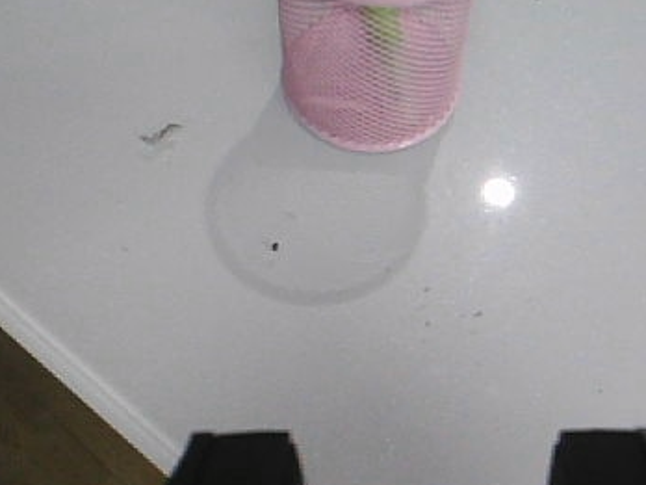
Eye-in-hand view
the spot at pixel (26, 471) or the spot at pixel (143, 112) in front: spot at pixel (143, 112)
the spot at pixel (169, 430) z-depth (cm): 34.3
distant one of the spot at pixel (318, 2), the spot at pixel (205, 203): spot at pixel (205, 203)
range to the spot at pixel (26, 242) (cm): 38.1
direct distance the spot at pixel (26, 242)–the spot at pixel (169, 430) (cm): 10.0
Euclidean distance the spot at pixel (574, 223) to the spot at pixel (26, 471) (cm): 87.1
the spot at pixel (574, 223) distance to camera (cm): 38.2
